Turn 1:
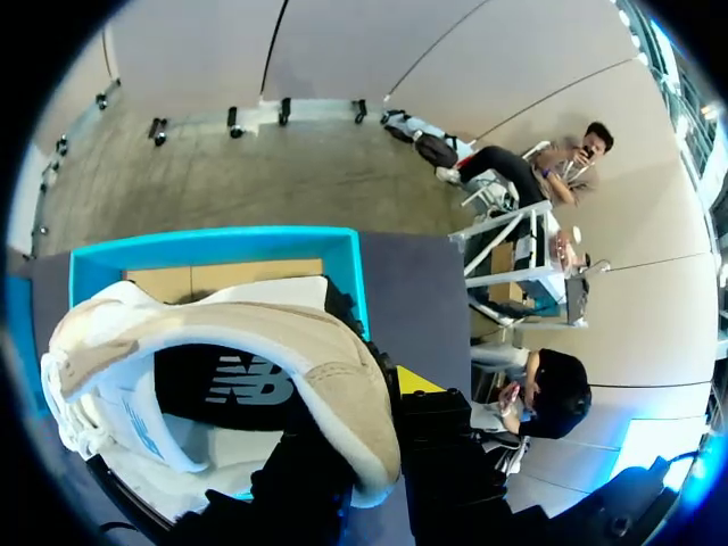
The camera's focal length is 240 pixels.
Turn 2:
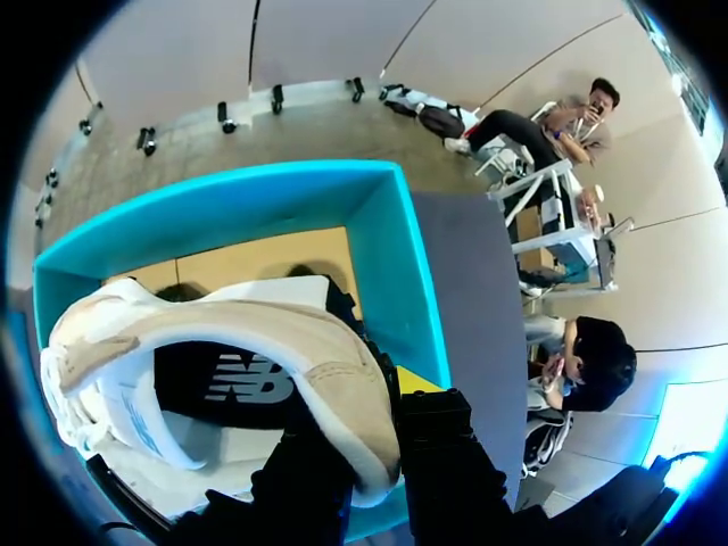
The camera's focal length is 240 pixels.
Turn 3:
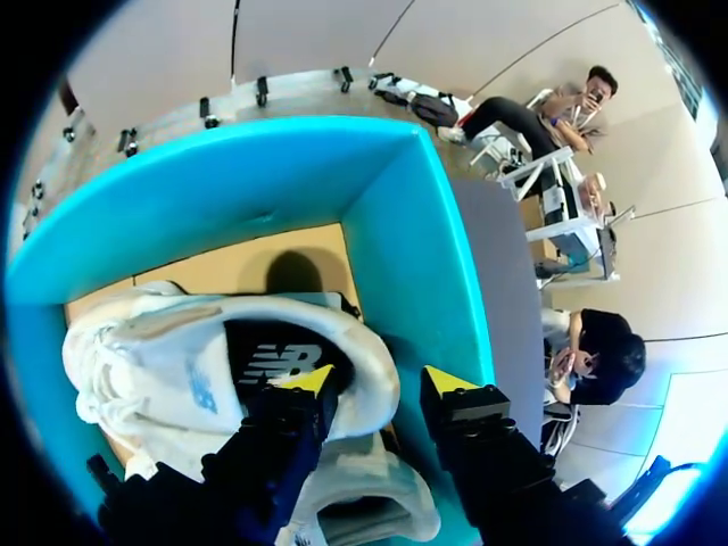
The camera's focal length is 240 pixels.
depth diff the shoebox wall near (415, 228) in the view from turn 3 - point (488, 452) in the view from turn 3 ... 6.3 centimetres.
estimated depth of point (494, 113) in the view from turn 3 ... 105.9 centimetres.
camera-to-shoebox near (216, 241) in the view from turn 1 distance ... 20.4 centimetres.
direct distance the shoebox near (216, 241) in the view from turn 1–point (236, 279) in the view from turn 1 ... 11.9 centimetres.
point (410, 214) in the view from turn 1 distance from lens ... 144.4 centimetres.
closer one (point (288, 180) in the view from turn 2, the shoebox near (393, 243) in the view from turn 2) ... Point (288, 180) in the view from turn 2.
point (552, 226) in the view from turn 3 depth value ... 78.1 centimetres.
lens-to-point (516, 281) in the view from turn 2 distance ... 41.3 centimetres.
